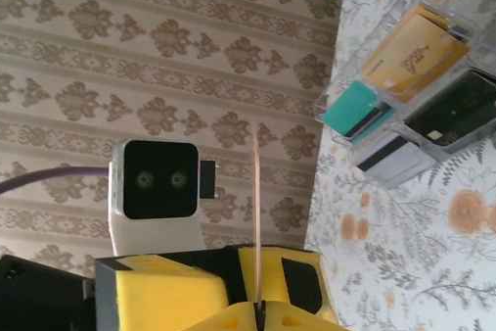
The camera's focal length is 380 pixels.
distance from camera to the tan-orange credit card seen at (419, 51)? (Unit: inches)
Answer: Maybe 12.9 in.
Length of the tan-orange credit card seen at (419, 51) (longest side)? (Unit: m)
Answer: My estimate is 0.087 m.
